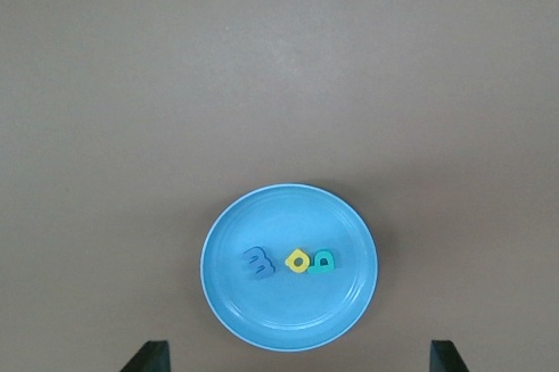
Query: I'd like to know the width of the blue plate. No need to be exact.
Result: Close to 20cm.
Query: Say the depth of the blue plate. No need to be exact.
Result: It's 52cm away.
